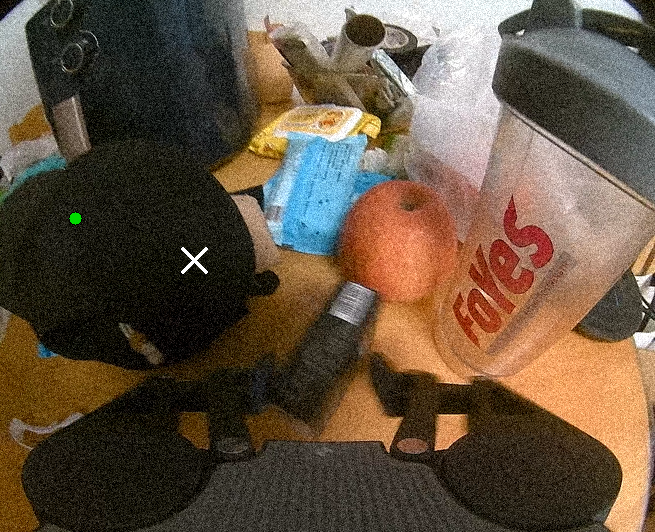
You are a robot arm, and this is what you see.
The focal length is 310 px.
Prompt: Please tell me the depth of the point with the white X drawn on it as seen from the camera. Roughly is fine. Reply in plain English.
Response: It's 14 cm away.

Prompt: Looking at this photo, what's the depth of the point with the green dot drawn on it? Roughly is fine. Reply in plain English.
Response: I'd estimate 10 cm.

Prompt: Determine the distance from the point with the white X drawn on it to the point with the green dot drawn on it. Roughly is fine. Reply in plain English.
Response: Roughly 6 cm in a straight line.

